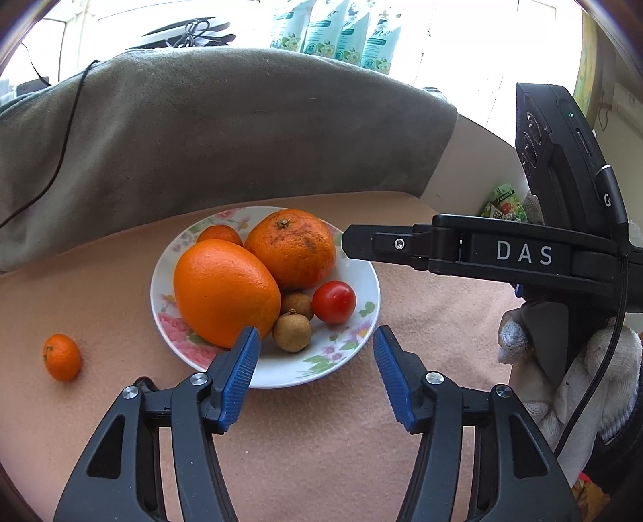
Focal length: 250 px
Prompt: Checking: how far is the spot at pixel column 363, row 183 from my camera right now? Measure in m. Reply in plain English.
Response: The spot at pixel column 363, row 183 sits 0.340 meters from the camera.

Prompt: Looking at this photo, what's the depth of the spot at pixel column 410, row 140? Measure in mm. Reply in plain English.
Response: The z-distance from the camera to the spot at pixel column 410, row 140 is 306 millimeters.

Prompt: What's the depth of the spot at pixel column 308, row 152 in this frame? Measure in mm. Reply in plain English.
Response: The estimated depth of the spot at pixel column 308, row 152 from the camera is 260 millimeters.

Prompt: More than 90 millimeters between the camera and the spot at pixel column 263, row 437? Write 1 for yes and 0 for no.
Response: 1

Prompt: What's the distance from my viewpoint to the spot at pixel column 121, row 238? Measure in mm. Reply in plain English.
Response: From where the picture was taken, the spot at pixel column 121, row 238 is about 198 millimeters away.

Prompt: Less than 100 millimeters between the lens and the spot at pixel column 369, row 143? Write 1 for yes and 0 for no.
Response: 0

